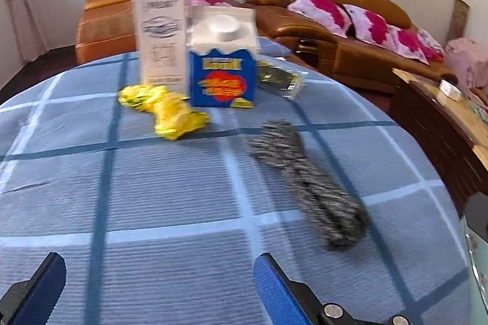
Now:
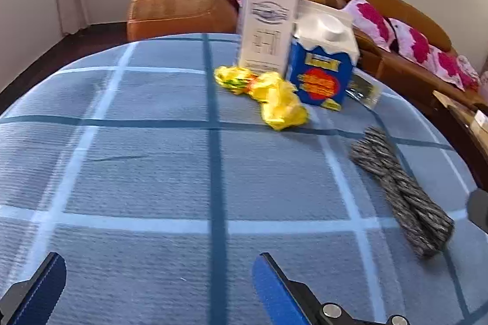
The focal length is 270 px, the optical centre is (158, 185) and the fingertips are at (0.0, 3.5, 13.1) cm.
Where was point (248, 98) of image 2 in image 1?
[150, 113]
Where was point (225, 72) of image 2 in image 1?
[129, 92]
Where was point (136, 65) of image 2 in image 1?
[56, 97]
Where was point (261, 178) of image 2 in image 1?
[146, 189]
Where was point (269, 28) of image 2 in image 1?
[165, 42]
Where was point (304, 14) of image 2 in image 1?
[199, 20]
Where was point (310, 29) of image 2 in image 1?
[203, 34]
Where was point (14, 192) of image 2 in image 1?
out of view
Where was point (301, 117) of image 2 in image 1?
[194, 124]
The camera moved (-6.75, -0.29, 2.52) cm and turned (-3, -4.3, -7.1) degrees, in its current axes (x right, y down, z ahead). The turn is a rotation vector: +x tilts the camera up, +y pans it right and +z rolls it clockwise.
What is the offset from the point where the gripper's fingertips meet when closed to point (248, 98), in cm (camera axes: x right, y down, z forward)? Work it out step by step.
Same point in image 1: (150, 113)
Lens distortion: too large to triangulate
Estimated depth ~ 25.6 cm
Right of the camera ~ 9.2 cm
Down from the camera ~ -8.9 cm
Offset = (right, down, depth) - fingertips = (9.2, -8.9, 25.6) - (0.0, 3.5, 13.1) = (9.2, -12.4, 12.5) cm
Between the fingers? no
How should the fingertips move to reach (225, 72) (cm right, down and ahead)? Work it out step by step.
Same point in image 1: (129, 92)
Lens distortion: too large to triangulate
Estimated depth ~ 25.6 cm
Right of the camera ~ 6.9 cm
Down from the camera ~ -11.6 cm
Offset = (right, down, depth) - fingertips = (6.9, -11.6, 25.6) - (0.0, 3.5, 13.1) = (6.9, -15.1, 12.5) cm
Between the fingers? no
